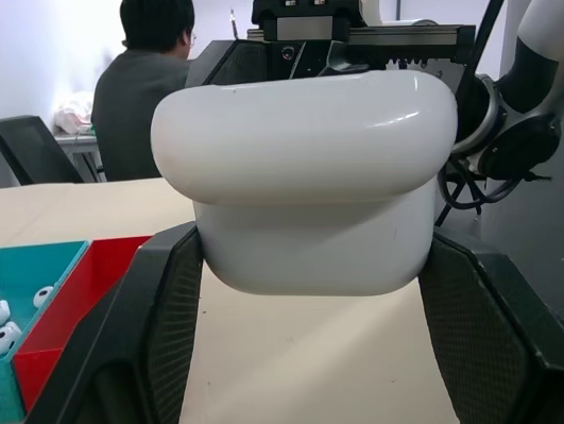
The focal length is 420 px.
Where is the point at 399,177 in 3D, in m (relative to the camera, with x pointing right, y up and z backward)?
(0.019, 0.006, -0.070)

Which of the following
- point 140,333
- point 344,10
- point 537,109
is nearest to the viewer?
point 140,333

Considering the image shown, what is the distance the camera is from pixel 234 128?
0.072 m

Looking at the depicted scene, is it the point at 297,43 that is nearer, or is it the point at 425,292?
the point at 425,292

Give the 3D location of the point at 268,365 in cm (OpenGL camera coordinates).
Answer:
(-0.9, -10.3, -28.3)

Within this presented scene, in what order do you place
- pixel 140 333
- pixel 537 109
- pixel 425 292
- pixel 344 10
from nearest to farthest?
pixel 140 333 → pixel 425 292 → pixel 344 10 → pixel 537 109

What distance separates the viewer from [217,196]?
3.06 inches

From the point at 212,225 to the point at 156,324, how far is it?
0.098ft

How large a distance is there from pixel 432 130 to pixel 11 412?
26.8 cm

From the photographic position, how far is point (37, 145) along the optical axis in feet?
3.566

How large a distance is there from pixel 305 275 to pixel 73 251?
0.327 metres

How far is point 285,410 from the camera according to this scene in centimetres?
24.7

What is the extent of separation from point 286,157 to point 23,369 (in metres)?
0.228

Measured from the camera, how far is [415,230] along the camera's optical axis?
0.083 meters

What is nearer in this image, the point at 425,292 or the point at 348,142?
the point at 348,142

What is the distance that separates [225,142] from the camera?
0.072 meters

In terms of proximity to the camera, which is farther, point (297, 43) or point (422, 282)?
point (297, 43)

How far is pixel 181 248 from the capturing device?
84 millimetres

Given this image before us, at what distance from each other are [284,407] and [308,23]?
20.8 centimetres

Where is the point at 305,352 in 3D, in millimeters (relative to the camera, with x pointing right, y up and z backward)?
(16, -99, -296)

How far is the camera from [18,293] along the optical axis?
1.203 feet

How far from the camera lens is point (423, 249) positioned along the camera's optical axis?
0.283 feet
